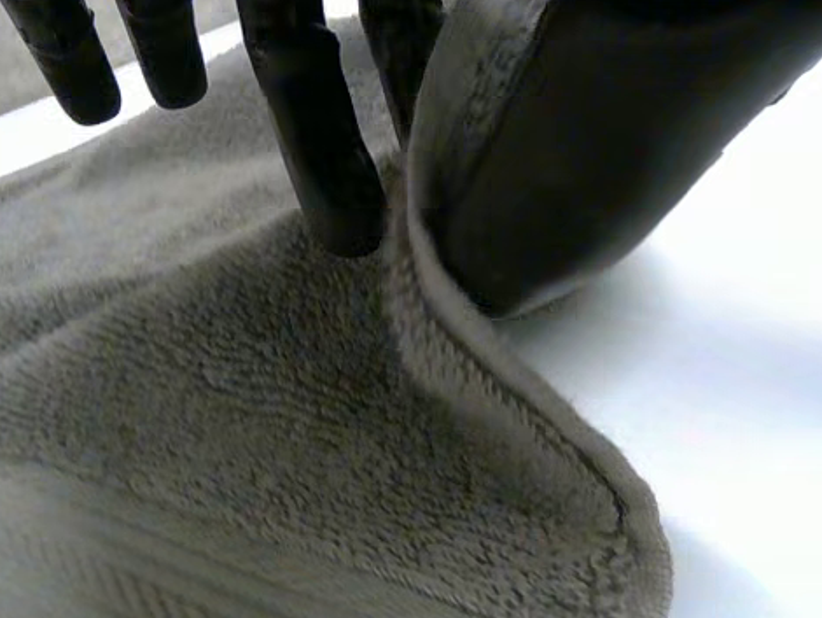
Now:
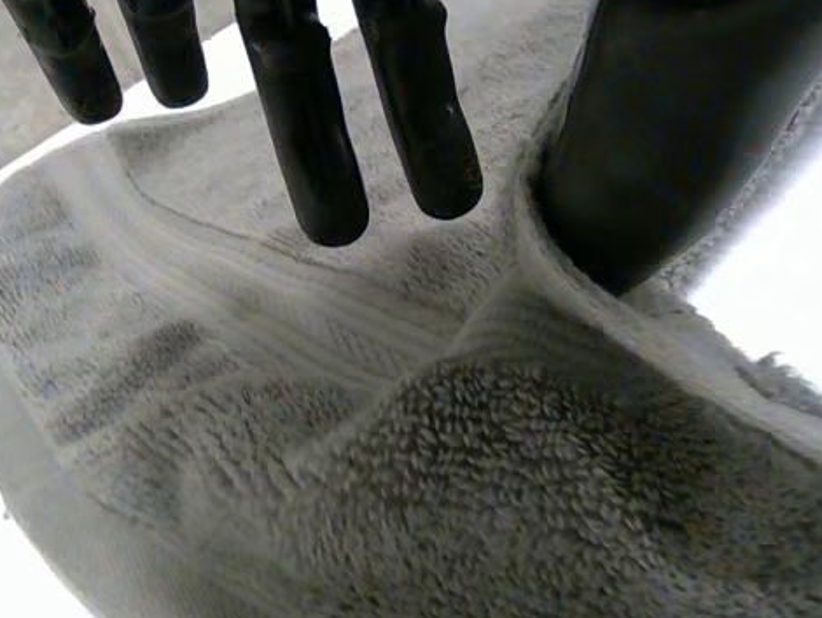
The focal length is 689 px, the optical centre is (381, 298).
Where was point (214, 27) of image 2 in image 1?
out of view
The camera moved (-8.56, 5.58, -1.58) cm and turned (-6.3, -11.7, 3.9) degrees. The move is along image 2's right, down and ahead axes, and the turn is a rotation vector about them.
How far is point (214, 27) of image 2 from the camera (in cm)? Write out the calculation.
Match in image 1: out of view, so can't triangulate
Estimated depth ~ 71.2 cm
